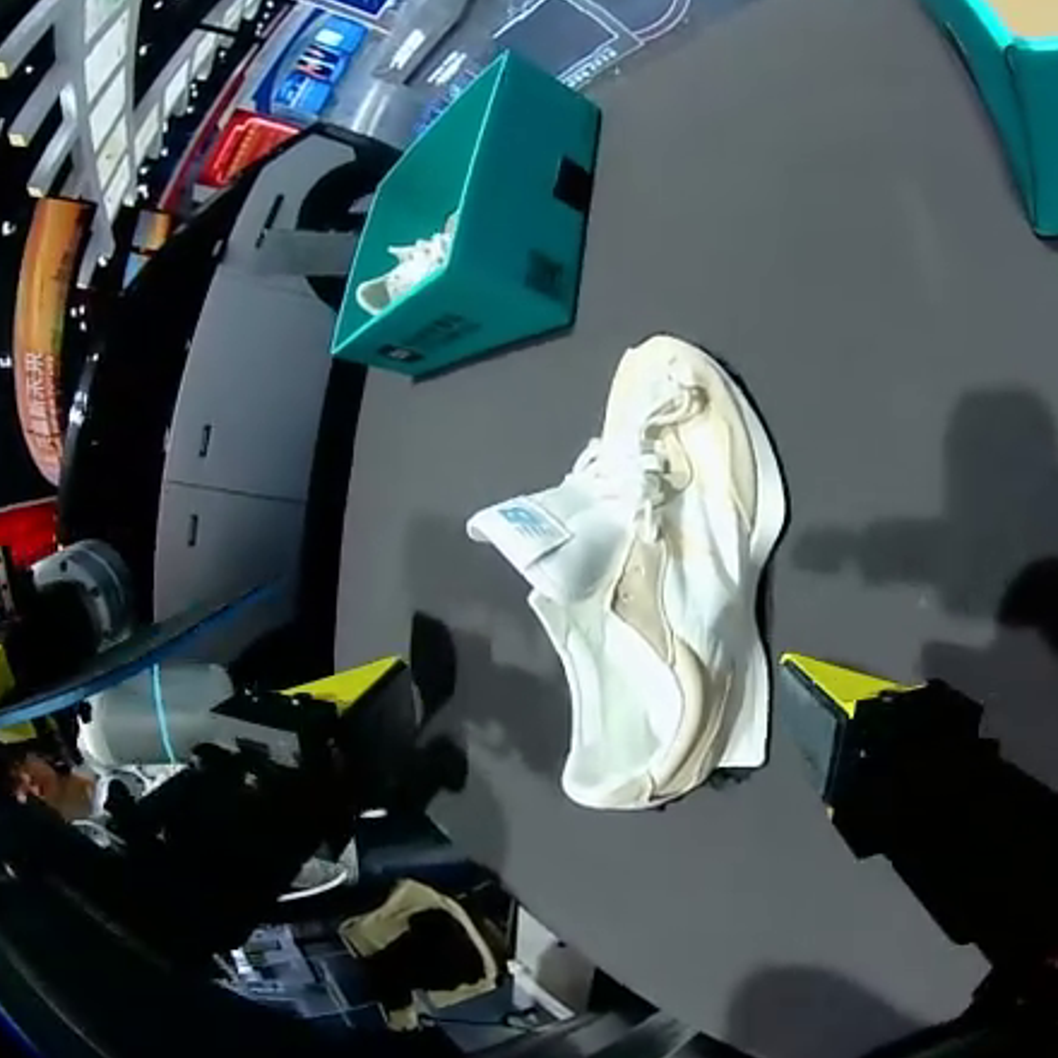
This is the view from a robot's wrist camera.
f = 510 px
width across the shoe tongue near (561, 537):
57 mm
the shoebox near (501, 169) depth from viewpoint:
398 mm
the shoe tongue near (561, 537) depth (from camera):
231 mm
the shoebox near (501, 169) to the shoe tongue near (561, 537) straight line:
361 mm
